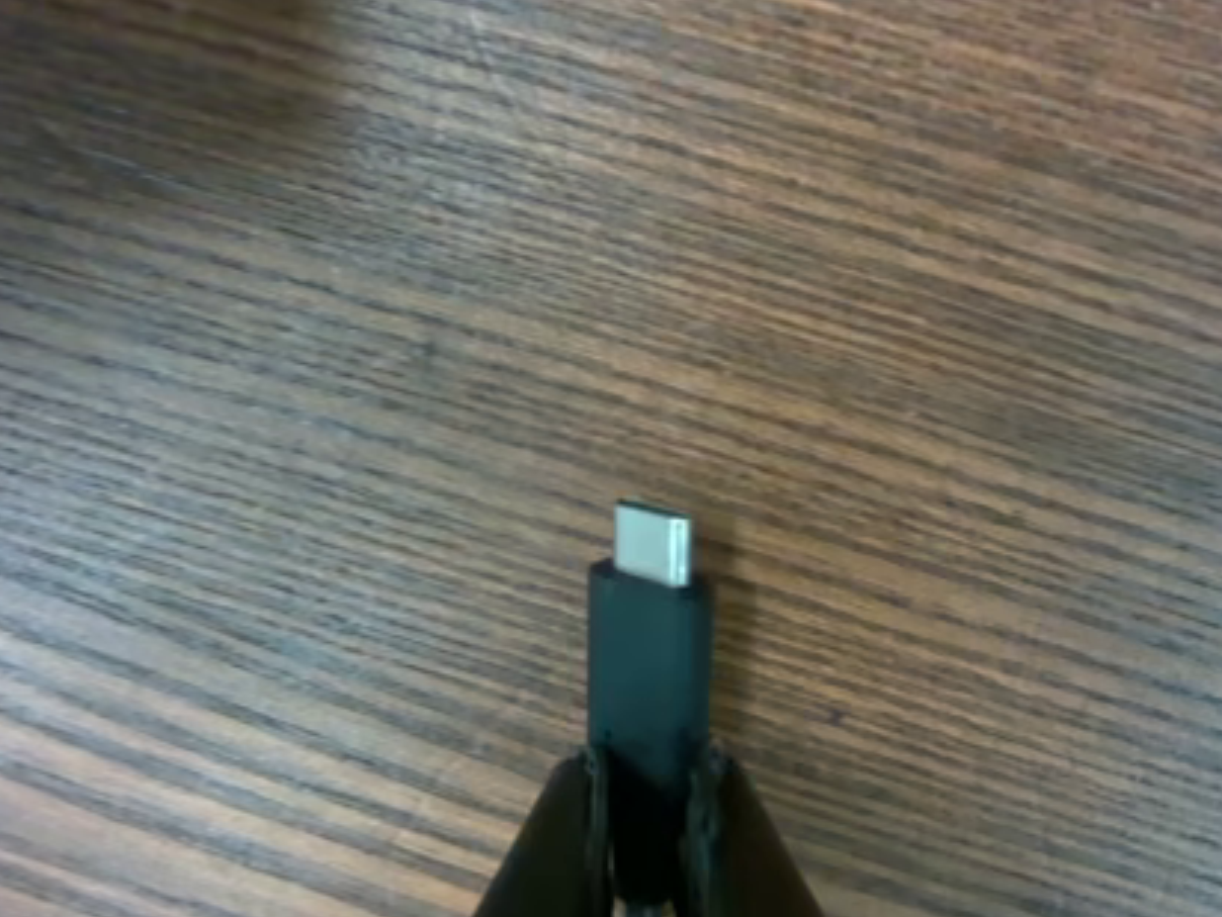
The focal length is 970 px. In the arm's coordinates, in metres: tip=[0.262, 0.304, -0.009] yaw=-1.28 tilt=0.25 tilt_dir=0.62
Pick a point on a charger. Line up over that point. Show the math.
Charger: at (648, 648)
Going straight down, the gripper lands at: (650, 804)
Error right in the image: about 0.000 m
Error up in the image: about 0.017 m
Image right, in the arm's axes = (cos(yaw), sin(yaw)) = (cos(-1.28), sin(-1.28)) = (0.287, -0.958)
Image up, in the arm's axes = (-sin(yaw), cos(yaw)) = (0.958, 0.287)
Move = error right * image right + error up * image up = 0.000 * (0.287, -0.958) + 0.017 * (0.958, 0.287) = (0.016, 0.005) m
Target = tip + move = (0.262, 0.304) + (0.016, 0.005) = (0.278, 0.309) m
Length of the move = sqrt(0.016^2 + 0.005^2) = 0.017 m
Lined up to begin with (within 0.02 m)? 0.017 < 0.02, so yes
